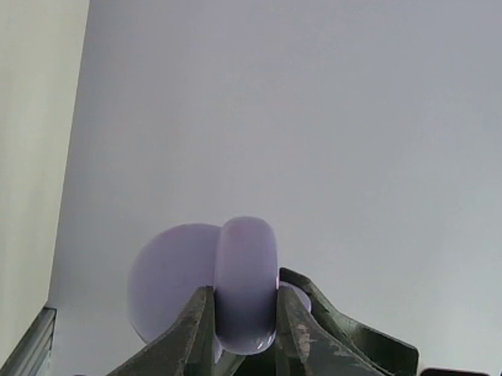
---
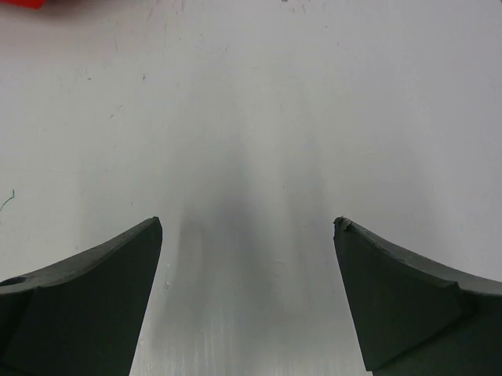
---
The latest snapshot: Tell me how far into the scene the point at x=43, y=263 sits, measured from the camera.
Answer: 16.5 cm.
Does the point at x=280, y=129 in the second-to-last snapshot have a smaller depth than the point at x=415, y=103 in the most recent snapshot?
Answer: Nope.
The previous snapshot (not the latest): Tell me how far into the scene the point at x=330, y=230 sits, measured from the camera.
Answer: 86.9 cm.
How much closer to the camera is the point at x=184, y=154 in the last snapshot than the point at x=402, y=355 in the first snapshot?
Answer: 5.7 cm.
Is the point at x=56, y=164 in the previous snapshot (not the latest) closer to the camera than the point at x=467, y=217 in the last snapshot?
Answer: Nope.
